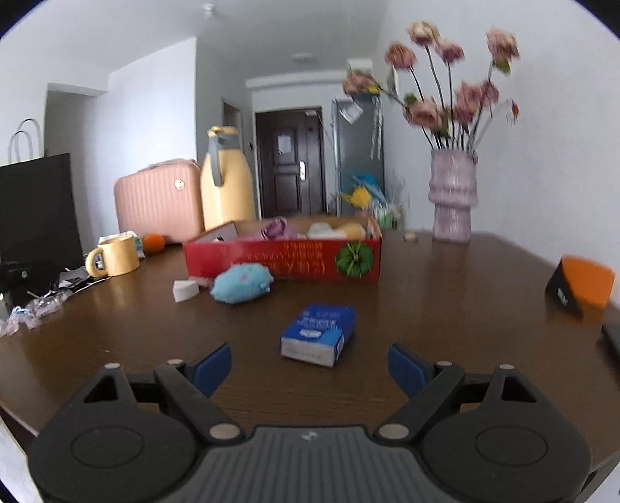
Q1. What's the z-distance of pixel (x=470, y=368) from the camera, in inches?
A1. 8.9 inches

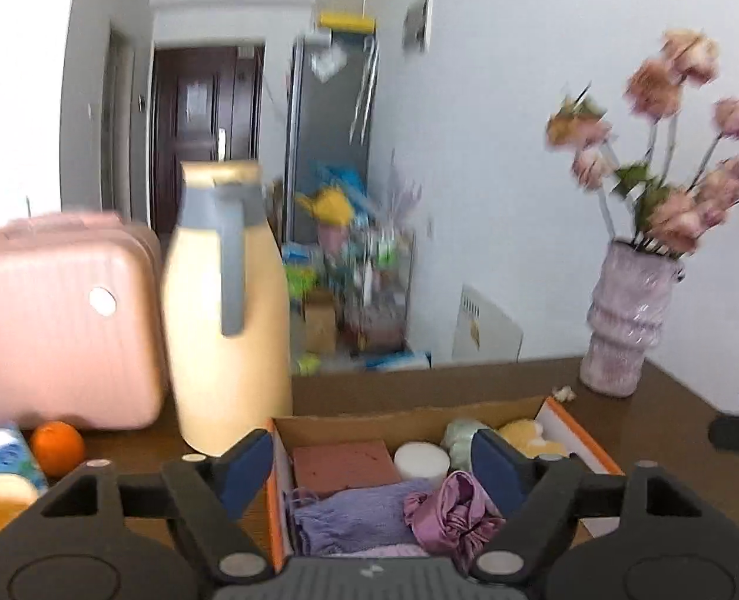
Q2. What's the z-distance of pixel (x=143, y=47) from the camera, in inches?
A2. 133.8 inches

